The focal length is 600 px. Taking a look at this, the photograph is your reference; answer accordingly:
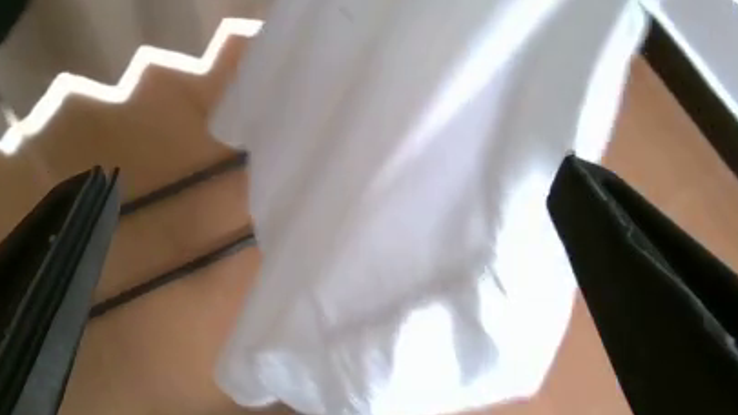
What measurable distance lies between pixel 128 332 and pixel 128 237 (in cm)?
18.8

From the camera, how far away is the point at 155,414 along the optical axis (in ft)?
3.424

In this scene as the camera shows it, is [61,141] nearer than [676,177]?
Yes

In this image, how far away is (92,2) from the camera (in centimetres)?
100.6

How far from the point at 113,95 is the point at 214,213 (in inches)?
13.77

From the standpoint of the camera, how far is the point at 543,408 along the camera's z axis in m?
1.221

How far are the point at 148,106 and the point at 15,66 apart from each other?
0.285 m

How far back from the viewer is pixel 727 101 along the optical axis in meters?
1.460

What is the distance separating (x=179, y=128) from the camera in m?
1.248

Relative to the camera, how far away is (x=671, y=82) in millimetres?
1555

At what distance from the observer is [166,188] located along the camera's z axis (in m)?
1.190

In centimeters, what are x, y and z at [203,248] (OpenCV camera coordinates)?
(-33.4, 8.2, 117.0)

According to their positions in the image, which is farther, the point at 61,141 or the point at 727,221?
the point at 727,221

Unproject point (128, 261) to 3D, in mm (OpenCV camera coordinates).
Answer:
(-474, 106, 1126)

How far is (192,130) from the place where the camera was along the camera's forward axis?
1253 mm

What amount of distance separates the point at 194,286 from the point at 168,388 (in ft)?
0.646

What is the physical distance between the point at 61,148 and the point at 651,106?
54.42 inches

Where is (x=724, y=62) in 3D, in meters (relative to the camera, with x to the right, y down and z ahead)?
(0.780, -0.322, 1.433)

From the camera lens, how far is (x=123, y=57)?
1203 millimetres

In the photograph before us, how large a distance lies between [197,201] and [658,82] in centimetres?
117.2
